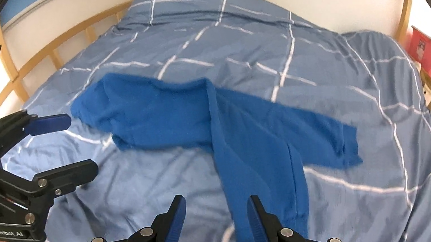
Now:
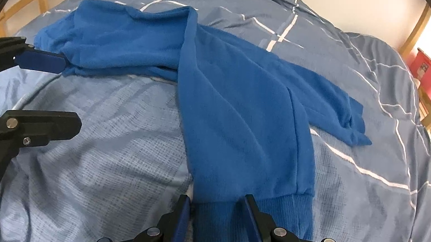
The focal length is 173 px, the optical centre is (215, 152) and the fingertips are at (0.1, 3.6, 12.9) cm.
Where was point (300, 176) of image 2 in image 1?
[298, 204]
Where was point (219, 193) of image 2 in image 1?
[247, 223]
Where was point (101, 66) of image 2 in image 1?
[155, 146]
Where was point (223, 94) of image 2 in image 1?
[244, 161]
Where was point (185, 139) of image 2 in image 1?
[225, 193]
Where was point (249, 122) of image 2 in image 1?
[263, 177]
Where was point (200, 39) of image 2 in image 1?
[221, 109]
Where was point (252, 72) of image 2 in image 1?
[262, 138]
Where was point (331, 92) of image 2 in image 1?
[325, 128]
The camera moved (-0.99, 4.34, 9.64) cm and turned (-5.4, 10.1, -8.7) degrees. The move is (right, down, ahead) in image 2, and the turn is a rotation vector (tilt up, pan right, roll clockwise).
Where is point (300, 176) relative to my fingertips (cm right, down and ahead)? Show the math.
Same point in image 1: (298, 204)
Lens distortion: too large to triangulate
Depth: about 12.3 cm
Right of the camera: about 6.6 cm
Down from the camera: about 1.9 cm
Offset = (right, down, depth) - fingertips = (6.6, 1.9, 12.3) - (0.1, 3.6, 12.9) = (6.5, -1.7, -0.6) cm
Between the fingers? no
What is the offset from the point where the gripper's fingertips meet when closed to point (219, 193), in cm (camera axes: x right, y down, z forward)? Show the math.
Same point in image 1: (247, 223)
Lens distortion: too large to triangulate
Depth: about 11.3 cm
Right of the camera = (x - centre x) * depth / focal length = (219 - 215) * 11.3 / 173 = 0.3 cm
Down from the camera = (y - centre y) * depth / focal length = (193 - 152) * 11.3 / 173 = 2.7 cm
Offset = (right, down, depth) - fingertips = (0.3, 2.7, 11.3) - (0.1, 3.6, 12.9) = (0.2, -0.9, -1.6) cm
Between the fingers? maybe
